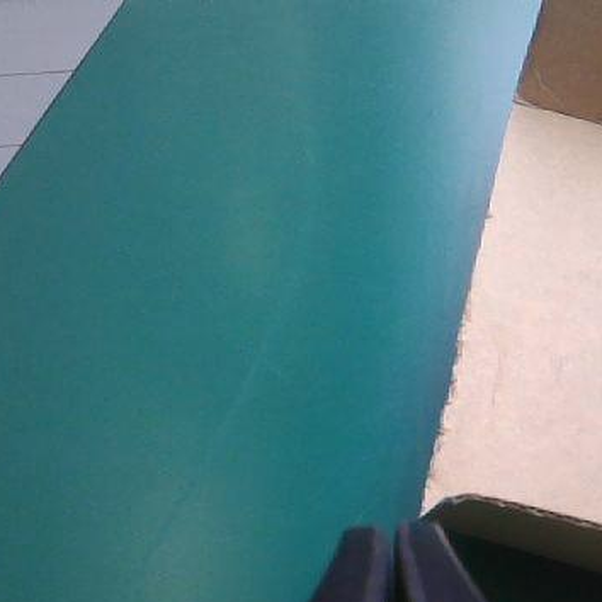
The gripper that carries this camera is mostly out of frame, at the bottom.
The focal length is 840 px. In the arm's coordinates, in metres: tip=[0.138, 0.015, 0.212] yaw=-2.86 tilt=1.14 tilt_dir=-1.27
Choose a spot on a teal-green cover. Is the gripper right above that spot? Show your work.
Teal-green cover: at (187, 427)
Going straight down, the gripper lands: below the image
Offset right in the image ≈ -0.093 m
Offset up in the image ≈ 0.173 m
Image right, in the arm's axes = (cos(yaw), sin(yaw)) = (cos(-2.86), sin(-2.86)) = (-0.961, -0.278)
Image up, in the arm's axes = (-sin(yaw), cos(yaw)) = (0.278, -0.961)
Move = offset right × image right + offset up × image up = -0.093 × (-0.961, -0.278) + 0.173 × (0.278, -0.961) = (0.137, -0.140) m
New position = tip + move = (0.138, 0.015) + (0.137, -0.140) = (0.275, -0.125) m
Distance to move = √(0.137² + (-0.140)²) = 0.196 m
Lined up (within 0.02 m)? 0.196 ≥ 0.02, so no
